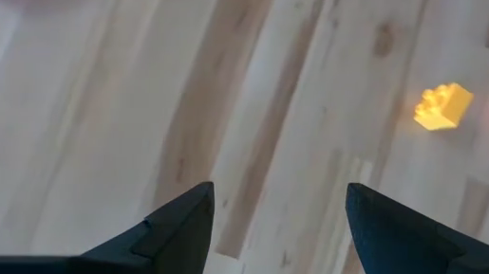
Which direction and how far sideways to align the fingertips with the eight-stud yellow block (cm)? Right: 14.2 centimeters
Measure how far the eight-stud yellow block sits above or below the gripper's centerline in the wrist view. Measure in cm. Up: 0.1 centimeters
